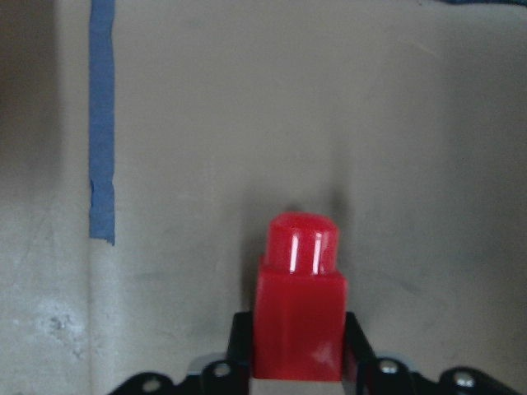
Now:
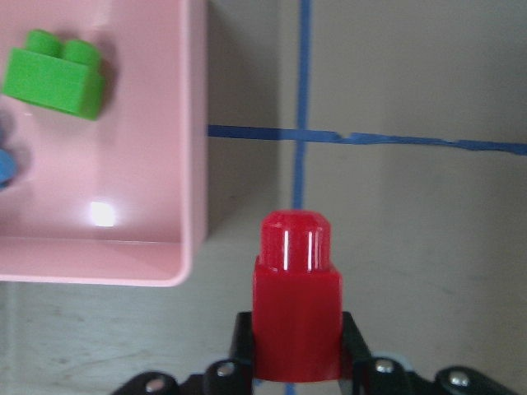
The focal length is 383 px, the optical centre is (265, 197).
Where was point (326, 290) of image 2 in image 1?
moved
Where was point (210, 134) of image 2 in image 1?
out of view
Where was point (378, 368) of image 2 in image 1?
on the gripper
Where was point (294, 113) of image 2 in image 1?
out of view
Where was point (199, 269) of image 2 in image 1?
out of view
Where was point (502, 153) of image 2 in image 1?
[502, 13]
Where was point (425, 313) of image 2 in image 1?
[371, 328]
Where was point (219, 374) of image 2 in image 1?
on the gripper
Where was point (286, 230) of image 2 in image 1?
moved
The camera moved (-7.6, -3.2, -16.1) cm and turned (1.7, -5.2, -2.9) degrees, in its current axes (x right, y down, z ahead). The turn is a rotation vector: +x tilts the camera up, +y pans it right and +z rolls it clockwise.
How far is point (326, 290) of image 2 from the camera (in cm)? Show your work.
Match in image 1: it moved, so can't triangulate
Estimated depth ≈ 13.3 cm
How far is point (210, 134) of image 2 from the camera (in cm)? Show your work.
Match in image 1: out of view, so can't triangulate
Estimated depth ≈ 32.2 cm
